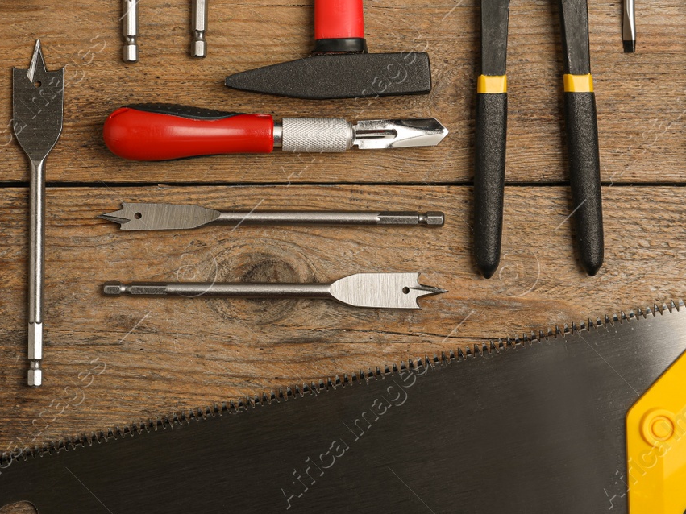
| the spade drill bit located at x=336, y=289 real-world length | 15.4 centimetres. |
| the pincer black grip located at x=490, y=181 measured width | 1.3 centimetres. |
| the pincer black grip located at x=490, y=181 maximum length | 8.1 centimetres. |
| measured distance the spade drill bit located at x=336, y=289 to the pincer black grip located at x=490, y=181 | 8.4 centimetres. |
